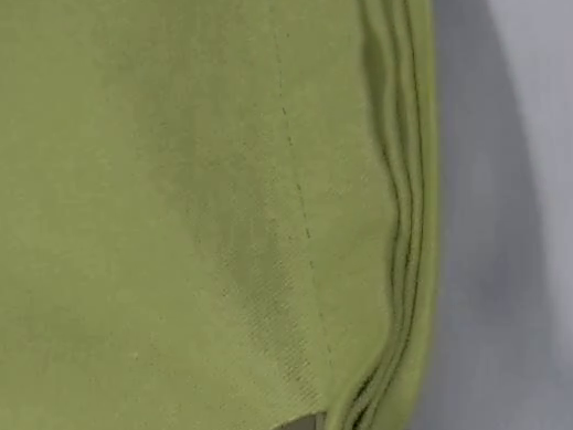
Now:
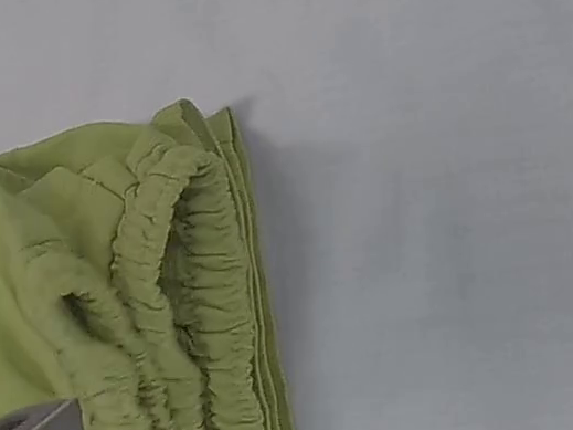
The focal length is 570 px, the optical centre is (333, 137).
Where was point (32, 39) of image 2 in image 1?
out of view
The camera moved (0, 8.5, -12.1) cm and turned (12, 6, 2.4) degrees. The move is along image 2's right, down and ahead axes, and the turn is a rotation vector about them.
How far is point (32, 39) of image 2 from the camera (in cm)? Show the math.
In image 1: out of view, so can't triangulate
Depth ≈ 30.5 cm
